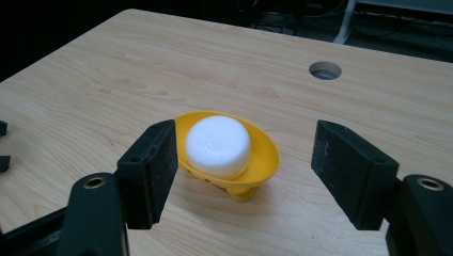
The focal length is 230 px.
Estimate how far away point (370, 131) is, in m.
0.288
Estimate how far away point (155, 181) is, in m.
0.075
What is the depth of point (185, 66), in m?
0.422
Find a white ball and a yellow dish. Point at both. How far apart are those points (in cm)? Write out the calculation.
White ball: at (217, 140), depth ≈ 22.4 cm
Yellow dish: at (262, 168), depth ≈ 22.7 cm
Gap in the image plane ≈ 5.2 cm
Depth gap = 22.7 - 22.4 = 0.3 cm
Distance = √(gap in the image plane² + depth gap²) = √(5.2² + 0.3²) = 5.2 cm
